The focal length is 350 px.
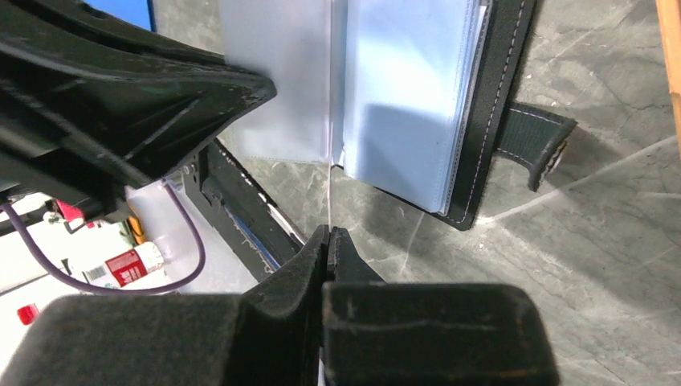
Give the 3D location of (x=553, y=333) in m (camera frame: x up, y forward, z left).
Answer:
(-0.063, 0.155, -0.093)

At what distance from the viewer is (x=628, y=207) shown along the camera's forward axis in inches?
4.64

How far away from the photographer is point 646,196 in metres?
0.11

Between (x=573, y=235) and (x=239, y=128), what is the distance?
178mm

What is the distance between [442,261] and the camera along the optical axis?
18.6 centimetres

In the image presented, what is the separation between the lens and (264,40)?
170 mm

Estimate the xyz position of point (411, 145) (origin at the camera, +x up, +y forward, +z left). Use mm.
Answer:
(22, 166, -31)

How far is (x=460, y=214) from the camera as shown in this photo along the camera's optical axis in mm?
163

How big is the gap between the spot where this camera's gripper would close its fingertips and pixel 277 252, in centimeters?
18.7

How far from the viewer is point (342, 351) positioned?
0.098 ft

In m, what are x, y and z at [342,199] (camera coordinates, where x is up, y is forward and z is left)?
(-0.005, 0.227, 0.003)

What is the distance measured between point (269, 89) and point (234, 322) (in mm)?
164

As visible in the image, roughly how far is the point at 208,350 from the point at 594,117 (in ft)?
0.44

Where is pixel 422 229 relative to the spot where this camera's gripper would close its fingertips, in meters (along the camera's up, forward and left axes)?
(-0.002, 0.038, -0.046)

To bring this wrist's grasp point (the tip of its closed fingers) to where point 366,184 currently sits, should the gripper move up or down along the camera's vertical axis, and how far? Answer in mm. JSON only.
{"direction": "up", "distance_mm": 23}

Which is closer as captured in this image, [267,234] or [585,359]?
[585,359]

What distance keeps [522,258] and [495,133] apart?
0.06 metres

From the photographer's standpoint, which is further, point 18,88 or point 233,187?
point 233,187

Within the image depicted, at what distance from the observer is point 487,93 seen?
134 millimetres

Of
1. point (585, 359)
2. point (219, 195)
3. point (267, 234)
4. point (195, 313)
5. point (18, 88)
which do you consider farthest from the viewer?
point (219, 195)

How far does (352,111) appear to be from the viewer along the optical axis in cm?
18.4

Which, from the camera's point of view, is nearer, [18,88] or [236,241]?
[18,88]

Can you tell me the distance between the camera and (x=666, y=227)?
112mm

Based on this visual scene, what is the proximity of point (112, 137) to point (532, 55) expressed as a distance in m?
0.17

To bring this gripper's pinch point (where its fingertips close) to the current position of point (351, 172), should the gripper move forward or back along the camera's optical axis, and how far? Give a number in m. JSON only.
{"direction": "forward", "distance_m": 0.051}

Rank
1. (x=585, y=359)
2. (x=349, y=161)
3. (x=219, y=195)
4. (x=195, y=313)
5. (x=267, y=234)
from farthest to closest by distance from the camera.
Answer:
(x=219, y=195)
(x=267, y=234)
(x=349, y=161)
(x=585, y=359)
(x=195, y=313)

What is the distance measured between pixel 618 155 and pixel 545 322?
82 millimetres
